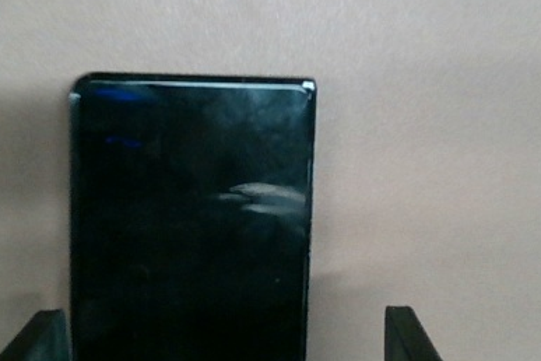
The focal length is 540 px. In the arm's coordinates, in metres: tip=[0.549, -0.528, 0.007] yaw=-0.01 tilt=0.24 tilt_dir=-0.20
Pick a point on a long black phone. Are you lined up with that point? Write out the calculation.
Long black phone: at (192, 255)
Where the gripper would land: (229, 318)
Offset right in the image: about -0.010 m
Offset up in the image: about 0.022 m
Image right, in the arm's axes = (cos(yaw), sin(yaw)) = (cos(-0.01), sin(-0.01)) = (1.000, -0.010)
Image up, in the arm's axes = (-sin(yaw), cos(yaw)) = (0.010, 1.000)
Move = offset right * image right + offset up * image up = -0.010 * (1.000, -0.010) + 0.022 * (0.010, 1.000) = (-0.010, 0.022) m
New position = tip + move = (0.549, -0.528) + (-0.010, 0.022) = (0.539, -0.506) m
Distance to move = sqrt((-0.010)^2 + 0.022^2) = 0.024 m
Lined up (within 0.02 m)? 0.024 >= 0.02, so no
